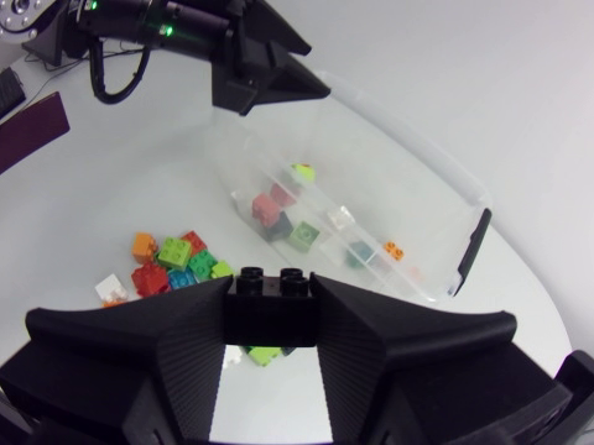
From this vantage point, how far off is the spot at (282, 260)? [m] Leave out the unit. 0.373
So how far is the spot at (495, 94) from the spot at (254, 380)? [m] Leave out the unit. 0.590
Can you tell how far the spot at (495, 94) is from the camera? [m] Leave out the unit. 0.382
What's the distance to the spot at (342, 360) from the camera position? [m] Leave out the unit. 0.066
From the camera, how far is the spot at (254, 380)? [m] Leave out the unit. 0.281
